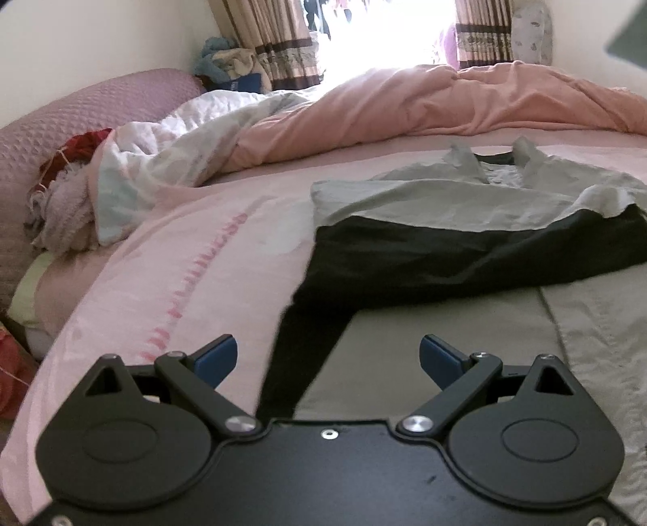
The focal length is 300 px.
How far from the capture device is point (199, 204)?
0.557 meters

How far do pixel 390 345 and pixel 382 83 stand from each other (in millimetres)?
624

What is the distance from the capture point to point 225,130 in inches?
25.64

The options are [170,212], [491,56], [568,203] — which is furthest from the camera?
[491,56]

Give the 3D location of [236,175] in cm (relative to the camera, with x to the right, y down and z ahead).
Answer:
(-22.8, -22.3, 67.2)

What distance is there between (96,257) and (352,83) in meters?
0.719

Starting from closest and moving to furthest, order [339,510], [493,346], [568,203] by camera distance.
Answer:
[339,510] < [493,346] < [568,203]

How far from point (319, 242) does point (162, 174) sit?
1.712 ft

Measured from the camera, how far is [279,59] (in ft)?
5.915

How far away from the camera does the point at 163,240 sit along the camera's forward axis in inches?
18.64

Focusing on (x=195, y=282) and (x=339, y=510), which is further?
(x=195, y=282)

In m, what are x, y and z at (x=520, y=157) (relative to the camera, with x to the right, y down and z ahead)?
(0.298, -0.174, 0.378)

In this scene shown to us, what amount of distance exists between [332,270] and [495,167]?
12.69 inches

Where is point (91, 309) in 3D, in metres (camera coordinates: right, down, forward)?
(-0.375, 0.065, 0.354)

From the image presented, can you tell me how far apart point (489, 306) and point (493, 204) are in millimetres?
157

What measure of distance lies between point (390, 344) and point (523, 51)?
2.568 metres

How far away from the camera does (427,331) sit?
220mm

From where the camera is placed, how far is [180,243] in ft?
1.470

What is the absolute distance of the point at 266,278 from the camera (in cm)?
33.8

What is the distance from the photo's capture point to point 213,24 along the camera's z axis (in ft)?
5.776

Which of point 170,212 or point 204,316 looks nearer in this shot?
point 204,316

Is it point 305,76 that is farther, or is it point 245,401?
point 305,76

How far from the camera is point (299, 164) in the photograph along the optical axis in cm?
63.2
